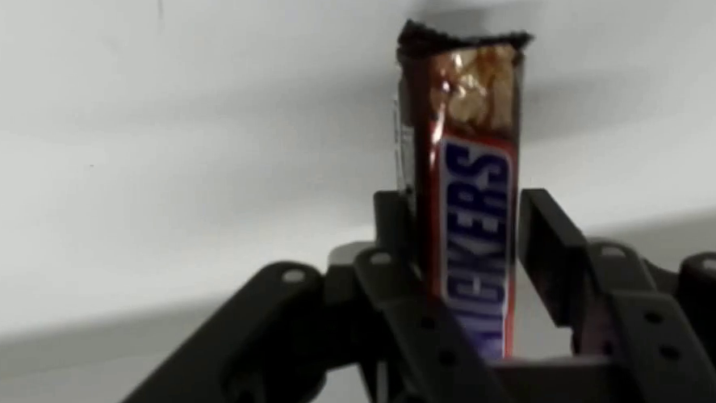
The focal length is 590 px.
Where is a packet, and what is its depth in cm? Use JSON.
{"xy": [477, 203], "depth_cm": 14.8}
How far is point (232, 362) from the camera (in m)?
0.096
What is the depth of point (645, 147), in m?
0.257
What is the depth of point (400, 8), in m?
0.160
